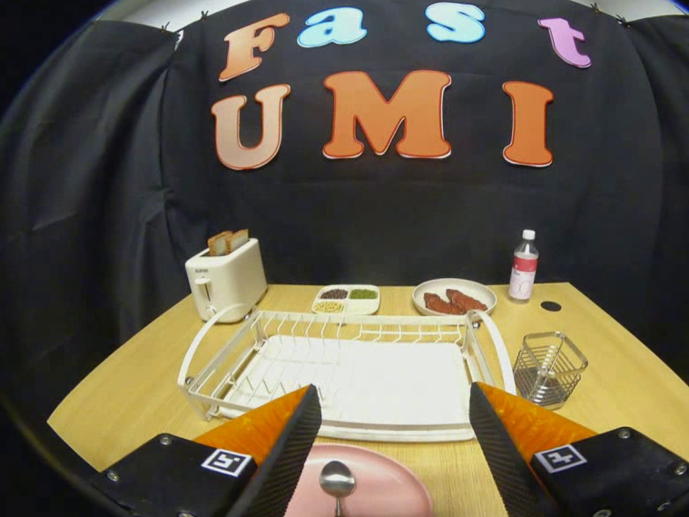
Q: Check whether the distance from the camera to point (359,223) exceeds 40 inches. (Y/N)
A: N
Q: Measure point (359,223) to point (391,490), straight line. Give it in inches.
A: 28.0
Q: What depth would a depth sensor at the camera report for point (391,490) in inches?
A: 8.3
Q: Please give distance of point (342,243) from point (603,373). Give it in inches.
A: 28.5
